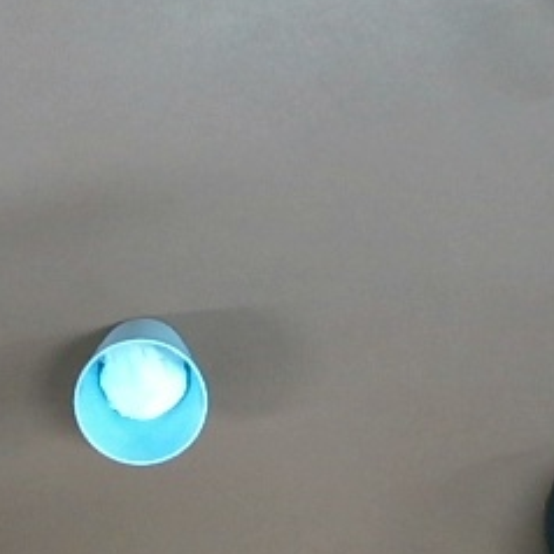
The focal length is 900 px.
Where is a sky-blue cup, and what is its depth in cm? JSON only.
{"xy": [124, 438], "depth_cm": 55.6}
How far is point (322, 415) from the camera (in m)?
0.605
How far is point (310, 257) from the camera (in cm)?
58.1
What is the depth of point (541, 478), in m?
0.615
